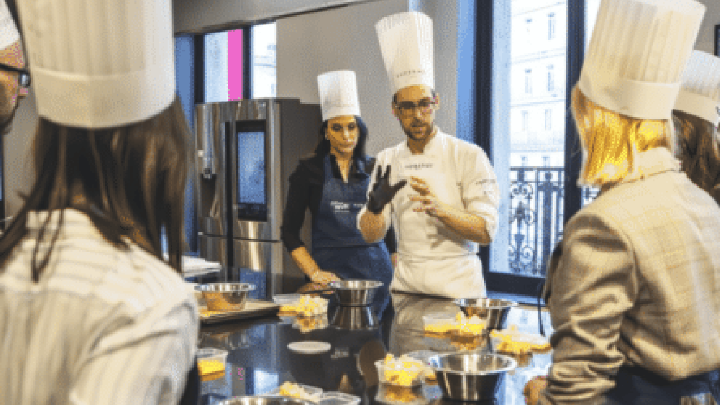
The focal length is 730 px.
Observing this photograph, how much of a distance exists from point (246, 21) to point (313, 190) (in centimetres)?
86

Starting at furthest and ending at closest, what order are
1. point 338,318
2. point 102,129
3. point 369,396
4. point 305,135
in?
1. point 305,135
2. point 338,318
3. point 369,396
4. point 102,129

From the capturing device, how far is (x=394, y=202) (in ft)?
9.20

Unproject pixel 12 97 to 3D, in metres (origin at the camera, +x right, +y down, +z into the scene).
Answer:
(-0.72, -0.22, 1.50)

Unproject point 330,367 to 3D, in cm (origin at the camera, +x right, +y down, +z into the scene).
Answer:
(-7, 37, 165)

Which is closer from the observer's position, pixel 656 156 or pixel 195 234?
pixel 656 156

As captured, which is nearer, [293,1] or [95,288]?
[95,288]

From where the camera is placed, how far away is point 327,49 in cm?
553

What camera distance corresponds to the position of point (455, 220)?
8.25 ft

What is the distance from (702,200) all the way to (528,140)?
4074 millimetres

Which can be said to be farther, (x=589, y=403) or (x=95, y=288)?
(x=589, y=403)

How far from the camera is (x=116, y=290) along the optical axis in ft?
2.21

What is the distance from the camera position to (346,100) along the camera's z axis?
11.0 feet

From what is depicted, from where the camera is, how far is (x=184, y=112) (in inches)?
31.7

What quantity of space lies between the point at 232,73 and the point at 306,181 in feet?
12.6

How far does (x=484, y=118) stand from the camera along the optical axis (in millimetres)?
5360

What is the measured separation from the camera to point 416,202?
8.84 ft

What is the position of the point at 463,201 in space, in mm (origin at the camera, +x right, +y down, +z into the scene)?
(384, -3, 2739)

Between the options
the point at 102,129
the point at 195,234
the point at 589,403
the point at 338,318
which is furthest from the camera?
the point at 195,234

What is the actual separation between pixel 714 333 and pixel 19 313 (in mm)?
1074

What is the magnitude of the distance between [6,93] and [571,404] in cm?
123

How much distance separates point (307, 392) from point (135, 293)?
73 cm

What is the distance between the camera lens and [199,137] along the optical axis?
5508mm
